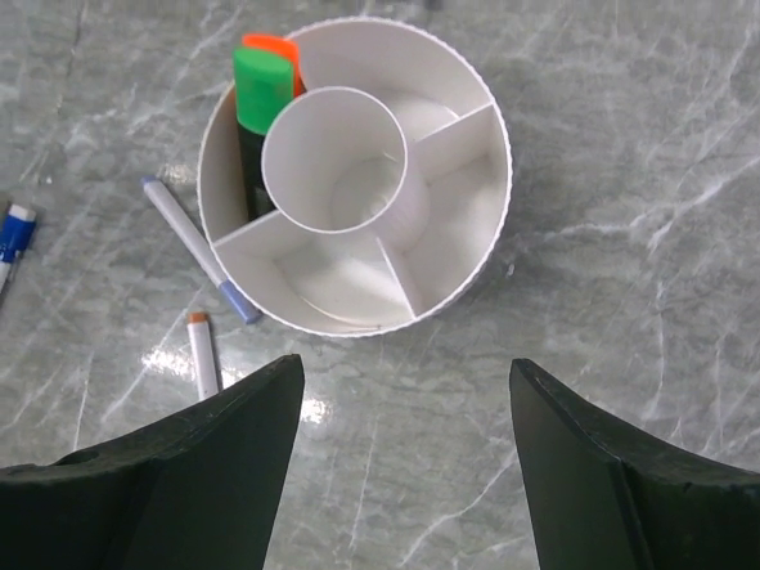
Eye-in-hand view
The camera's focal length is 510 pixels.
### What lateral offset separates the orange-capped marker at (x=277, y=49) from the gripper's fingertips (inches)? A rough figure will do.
Left 2 inches

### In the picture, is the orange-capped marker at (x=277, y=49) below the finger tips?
No

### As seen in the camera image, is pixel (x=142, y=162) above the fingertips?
Yes

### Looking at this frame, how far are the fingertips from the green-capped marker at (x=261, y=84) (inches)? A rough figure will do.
6 inches

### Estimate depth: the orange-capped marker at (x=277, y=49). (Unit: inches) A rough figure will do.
9 inches

